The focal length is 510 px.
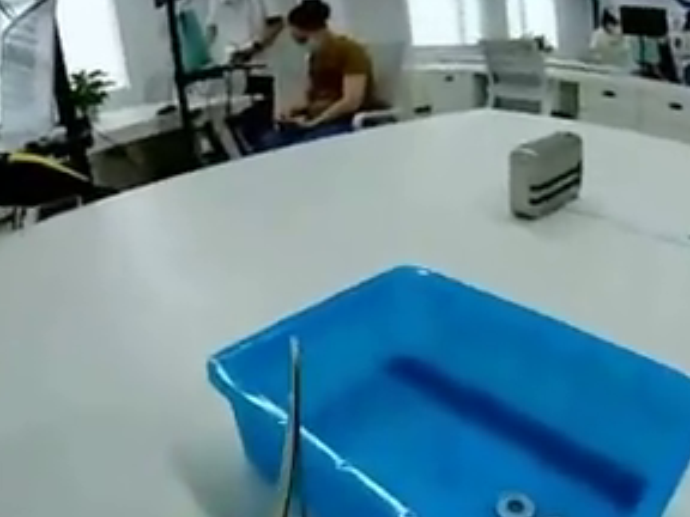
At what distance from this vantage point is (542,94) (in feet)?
8.350

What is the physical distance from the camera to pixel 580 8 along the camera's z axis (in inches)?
236.20

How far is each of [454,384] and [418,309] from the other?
0.134ft

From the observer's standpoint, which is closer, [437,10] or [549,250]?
[549,250]

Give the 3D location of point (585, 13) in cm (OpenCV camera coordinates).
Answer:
(352.1, -355.0, 607.6)

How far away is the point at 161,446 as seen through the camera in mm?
219

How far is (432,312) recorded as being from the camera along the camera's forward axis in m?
0.244

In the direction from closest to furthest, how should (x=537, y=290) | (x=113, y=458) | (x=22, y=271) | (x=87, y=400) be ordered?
(x=113, y=458) → (x=87, y=400) → (x=537, y=290) → (x=22, y=271)

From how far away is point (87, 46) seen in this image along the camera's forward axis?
3.566 m

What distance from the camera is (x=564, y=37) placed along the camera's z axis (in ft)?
19.564

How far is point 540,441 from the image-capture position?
19.9 centimetres

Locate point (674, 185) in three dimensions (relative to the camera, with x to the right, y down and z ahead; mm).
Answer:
(433, -104, 557)

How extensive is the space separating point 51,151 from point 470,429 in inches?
28.45

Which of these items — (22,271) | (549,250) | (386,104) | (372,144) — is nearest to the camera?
(549,250)

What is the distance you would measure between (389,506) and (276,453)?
0.207ft

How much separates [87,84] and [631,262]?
3.066 m

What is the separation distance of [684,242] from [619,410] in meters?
0.313

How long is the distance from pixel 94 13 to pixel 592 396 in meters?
4.521

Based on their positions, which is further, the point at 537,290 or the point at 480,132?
the point at 480,132

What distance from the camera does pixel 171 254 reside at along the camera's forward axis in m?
0.451

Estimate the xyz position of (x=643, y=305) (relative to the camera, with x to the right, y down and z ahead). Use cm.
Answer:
(20.7, 2.7, 30.5)

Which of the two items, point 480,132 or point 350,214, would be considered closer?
point 350,214

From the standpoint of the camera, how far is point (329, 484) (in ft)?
0.491
